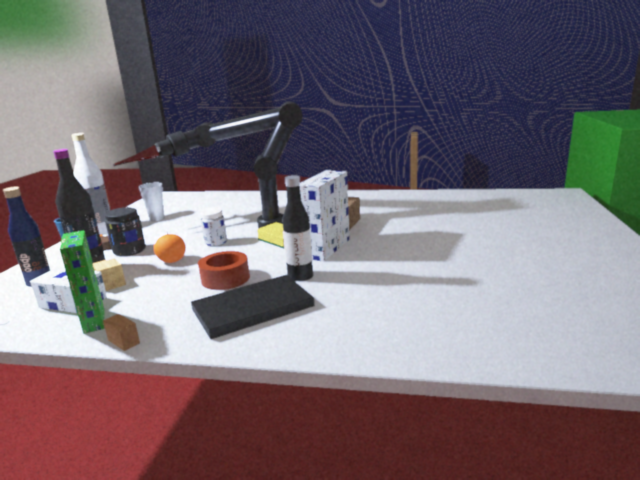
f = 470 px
the bottle at pixel [25, 238] z-depth: 106 centimeters.
the box at pixel [250, 305] z-depth: 91 centimeters.
pixel [233, 318] z-depth: 87 centimeters.
pixel [303, 269] z-depth: 103 centimeters.
